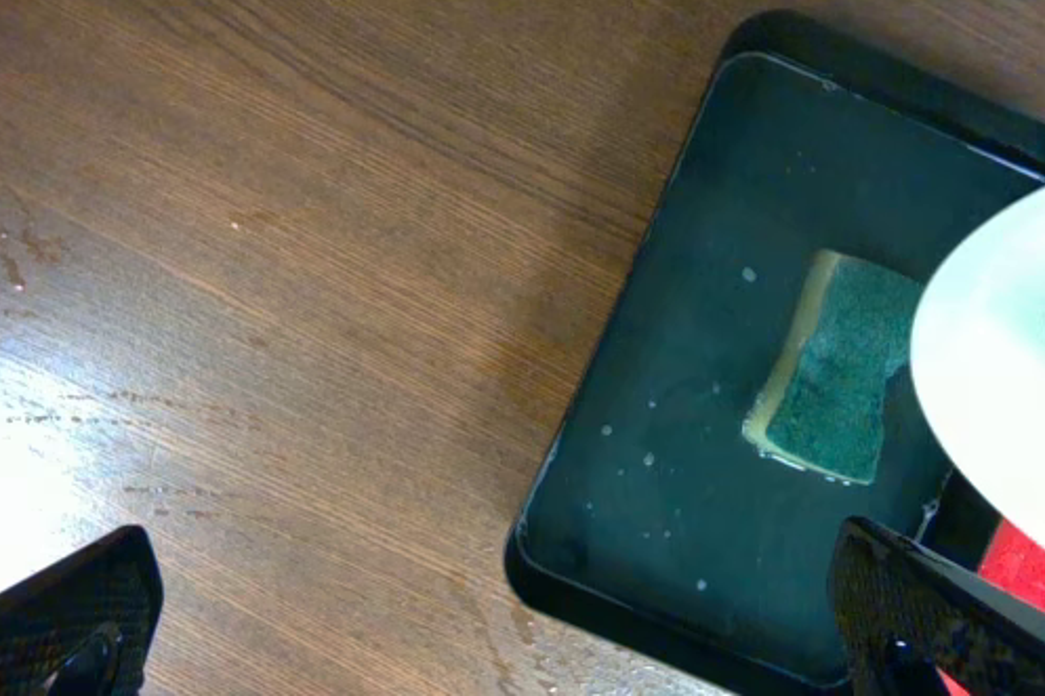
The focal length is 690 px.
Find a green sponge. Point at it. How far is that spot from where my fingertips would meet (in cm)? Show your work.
Where the fingertips would meet: at (493, 561), depth ≈ 9.5 cm
Green sponge: at (814, 421), depth ≈ 29.7 cm
Forward = object depth − fingertip depth = 29.7 − 9.5 = 20.2 cm
Right of the fingertips ≈ 13.8 cm
Down from the fingertips ≈ 1.1 cm
Straight-line distance = √(forward² + right² + down²) = √(20.2² + 13.8² + 1.1²) = 24.5 cm
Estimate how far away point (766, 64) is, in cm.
31.1
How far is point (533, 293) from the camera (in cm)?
32.0
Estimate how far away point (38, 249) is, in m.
0.321
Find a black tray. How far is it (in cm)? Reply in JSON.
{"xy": [850, 158], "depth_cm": 31.2}
